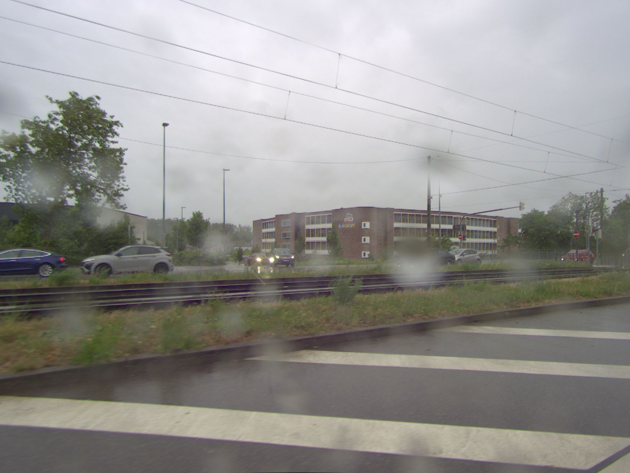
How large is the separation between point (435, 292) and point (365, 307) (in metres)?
3.15

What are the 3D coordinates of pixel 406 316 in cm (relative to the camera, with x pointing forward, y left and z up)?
(705, -164, -139)

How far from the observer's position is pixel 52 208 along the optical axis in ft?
81.2

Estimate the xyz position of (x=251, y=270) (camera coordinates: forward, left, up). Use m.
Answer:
(14.95, 2.48, -1.26)

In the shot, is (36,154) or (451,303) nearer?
(451,303)

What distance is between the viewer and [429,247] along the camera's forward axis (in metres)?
55.6

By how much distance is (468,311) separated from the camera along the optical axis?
25.1 ft

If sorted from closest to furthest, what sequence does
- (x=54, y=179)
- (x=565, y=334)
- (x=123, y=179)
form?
1. (x=565, y=334)
2. (x=54, y=179)
3. (x=123, y=179)

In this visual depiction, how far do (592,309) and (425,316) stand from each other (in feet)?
16.2

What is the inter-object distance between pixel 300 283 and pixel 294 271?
1.47 m

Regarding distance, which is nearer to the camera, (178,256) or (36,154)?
(178,256)

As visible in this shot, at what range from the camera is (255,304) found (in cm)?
680

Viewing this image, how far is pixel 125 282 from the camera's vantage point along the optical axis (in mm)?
11922

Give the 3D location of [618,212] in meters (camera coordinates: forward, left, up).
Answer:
(80.66, -61.11, 4.64)

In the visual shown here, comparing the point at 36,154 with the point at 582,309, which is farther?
the point at 36,154

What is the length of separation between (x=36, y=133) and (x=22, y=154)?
1.89 metres

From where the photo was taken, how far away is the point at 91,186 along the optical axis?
80.9 feet

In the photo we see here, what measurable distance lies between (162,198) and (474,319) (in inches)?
1015

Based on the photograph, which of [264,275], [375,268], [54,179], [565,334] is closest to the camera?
[565,334]

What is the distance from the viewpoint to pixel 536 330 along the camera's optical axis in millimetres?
6806

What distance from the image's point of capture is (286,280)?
1502 centimetres

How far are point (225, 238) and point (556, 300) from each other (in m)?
30.8

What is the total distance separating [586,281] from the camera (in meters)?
13.0
